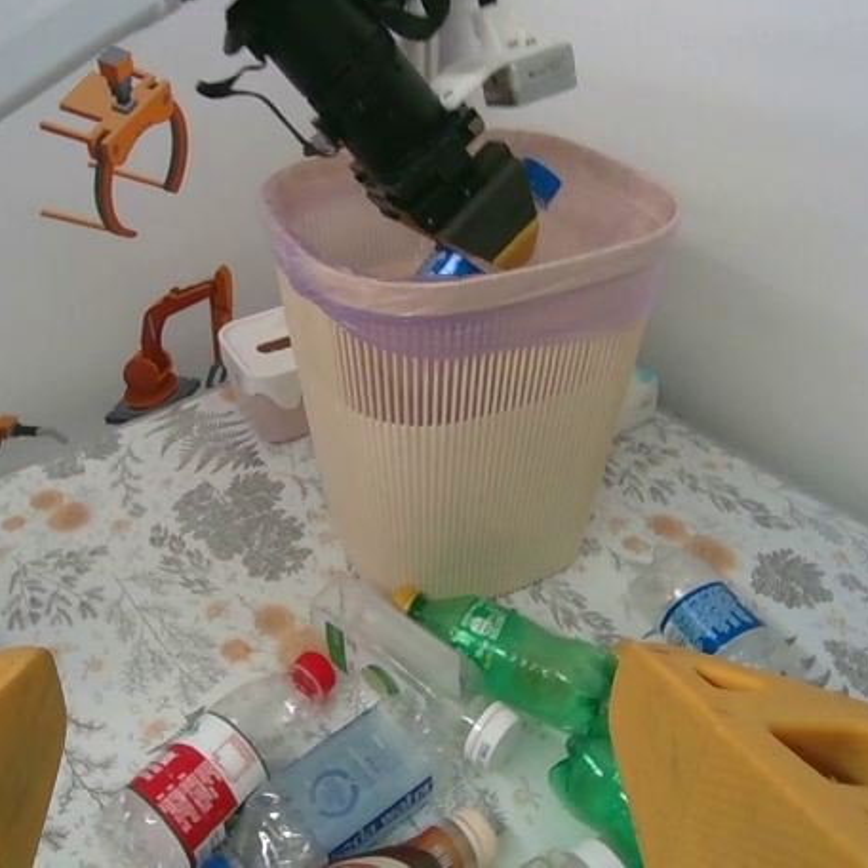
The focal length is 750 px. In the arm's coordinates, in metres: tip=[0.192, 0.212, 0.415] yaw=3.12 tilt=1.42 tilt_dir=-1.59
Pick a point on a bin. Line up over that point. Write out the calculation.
Bin: pixel (474, 414)
Spot straight below the gripper: below the image
Offset right in the image ≈ 0.077 m
Offset up in the image ≈ 0.325 m
Image right, in the arm's axes = (cos(yaw), sin(yaw)) = (cos(3.12), sin(3.12)) = (-1.000, 0.022)
Image up, in the arm's axes = (-sin(yaw), cos(yaw)) = (-0.022, -1.000)
Move = offset right × image right + offset up × image up = 0.077 × (-1.000, 0.022) + 0.325 × (-0.022, -1.000) = (-0.084, -0.323) m
New position = tip + move = (0.192, 0.212) + (-0.084, -0.323) = (0.108, -0.111) m
Distance to move = √((-0.084)² + (-0.323)²) = 0.334 m
Lined up before the move (within 0.02 m)? 0.334 ≥ 0.02, so no
